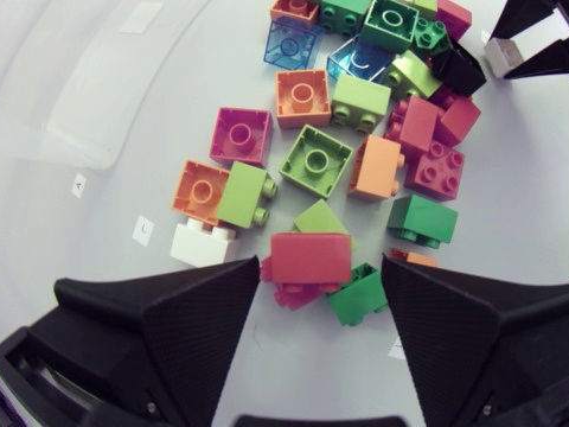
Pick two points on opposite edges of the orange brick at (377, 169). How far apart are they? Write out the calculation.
Actual size: about 3.4 cm
Opposite edges: (370, 199), (385, 138)
Size in pixels = sqrt((385 - 370)^2 + (199 - 138)^2) = 63 px
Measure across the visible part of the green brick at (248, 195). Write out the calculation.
Actual size: about 3.2 cm
Opposite edges: (238, 226), (258, 167)
Size in pixels = sqrt((258 - 238)^2 + (226 - 167)^2) = 62 px
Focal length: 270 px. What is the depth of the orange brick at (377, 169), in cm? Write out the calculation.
Distance from the camera = focal length * actual size / size in pixels = 270 * 3.4 / 63 = 14.6 cm
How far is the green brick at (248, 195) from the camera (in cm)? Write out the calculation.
Distance from the camera = focal length * actual size / size in pixels = 270 * 3.2 / 62 = 13.9 cm
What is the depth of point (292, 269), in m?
0.107
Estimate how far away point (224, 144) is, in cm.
15.7
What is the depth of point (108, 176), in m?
0.160
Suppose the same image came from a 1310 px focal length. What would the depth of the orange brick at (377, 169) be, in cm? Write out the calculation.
Distance from the camera = focal length * actual size / size in pixels = 1310 * 3.4 / 63 = 70.7 cm
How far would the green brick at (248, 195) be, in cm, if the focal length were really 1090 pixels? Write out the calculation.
Distance from the camera = focal length * actual size / size in pixels = 1090 * 3.2 / 62 = 56.3 cm
